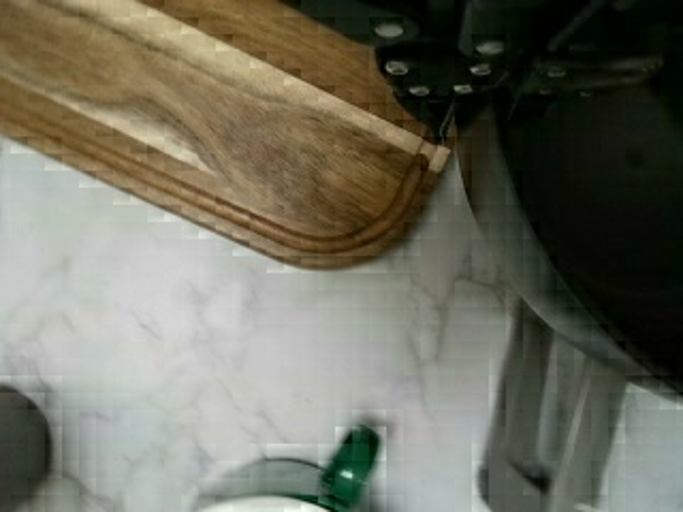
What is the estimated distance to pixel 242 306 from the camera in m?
0.341

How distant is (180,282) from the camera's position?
0.339 m

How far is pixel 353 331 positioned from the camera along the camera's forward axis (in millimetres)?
344

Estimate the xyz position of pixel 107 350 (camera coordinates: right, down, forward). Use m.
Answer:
(-0.119, 0.048, 0.335)

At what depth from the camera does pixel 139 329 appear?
337 mm

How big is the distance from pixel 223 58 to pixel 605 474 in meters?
0.292

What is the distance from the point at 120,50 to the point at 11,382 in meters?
0.176

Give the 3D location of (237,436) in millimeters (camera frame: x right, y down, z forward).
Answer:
(-53, 92, 337)

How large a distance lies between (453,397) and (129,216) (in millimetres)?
193

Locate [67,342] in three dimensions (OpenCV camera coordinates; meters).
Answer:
(-0.139, 0.044, 0.334)

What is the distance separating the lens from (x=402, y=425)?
34.3 cm

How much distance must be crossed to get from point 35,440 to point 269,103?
7.84 inches

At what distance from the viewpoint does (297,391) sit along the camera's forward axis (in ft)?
1.117

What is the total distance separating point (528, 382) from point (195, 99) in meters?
0.226

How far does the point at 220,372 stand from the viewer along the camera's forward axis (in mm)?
338

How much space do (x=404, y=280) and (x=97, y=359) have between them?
0.163 metres

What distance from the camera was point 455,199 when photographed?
0.350 m

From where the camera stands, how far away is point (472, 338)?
0.348 m
